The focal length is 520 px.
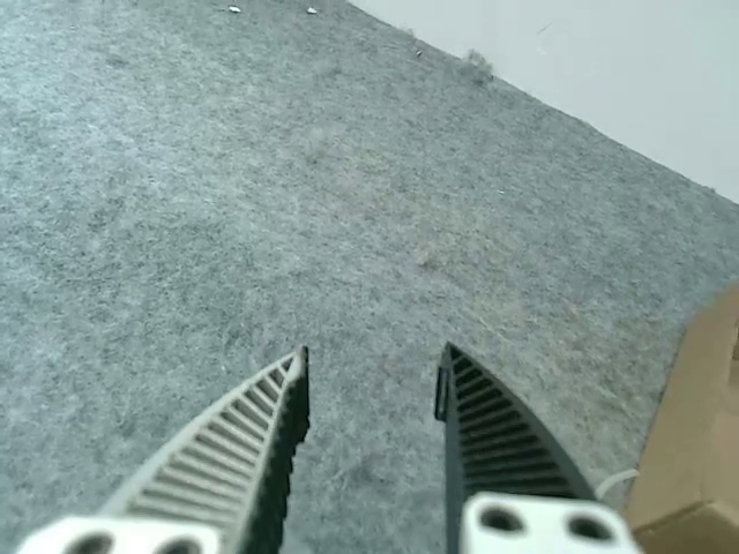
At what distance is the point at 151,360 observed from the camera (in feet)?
0.66

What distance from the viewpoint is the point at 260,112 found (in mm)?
303

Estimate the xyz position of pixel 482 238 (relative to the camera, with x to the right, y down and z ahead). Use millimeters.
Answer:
(62, -23, 277)

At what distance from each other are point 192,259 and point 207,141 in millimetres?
80

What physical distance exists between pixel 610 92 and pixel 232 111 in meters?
0.26

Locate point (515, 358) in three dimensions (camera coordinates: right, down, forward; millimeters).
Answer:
(67, 34, 235)

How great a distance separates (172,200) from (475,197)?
16.2cm

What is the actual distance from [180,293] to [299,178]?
0.304 feet

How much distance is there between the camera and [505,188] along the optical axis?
30.8cm

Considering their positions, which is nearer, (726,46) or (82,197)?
(82,197)

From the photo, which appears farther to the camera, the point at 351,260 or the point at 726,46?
the point at 726,46

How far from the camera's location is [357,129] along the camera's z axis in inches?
12.32

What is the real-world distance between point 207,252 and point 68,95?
0.13 meters

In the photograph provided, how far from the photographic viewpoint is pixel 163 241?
234 mm

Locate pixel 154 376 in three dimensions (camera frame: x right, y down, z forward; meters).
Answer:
(-0.080, 0.036, 0.197)

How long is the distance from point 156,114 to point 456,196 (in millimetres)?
170

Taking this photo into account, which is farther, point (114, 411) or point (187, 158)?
point (187, 158)

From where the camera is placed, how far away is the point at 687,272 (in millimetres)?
294

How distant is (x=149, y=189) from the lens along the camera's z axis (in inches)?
9.85

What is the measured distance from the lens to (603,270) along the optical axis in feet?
0.92

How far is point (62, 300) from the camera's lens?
0.681 feet
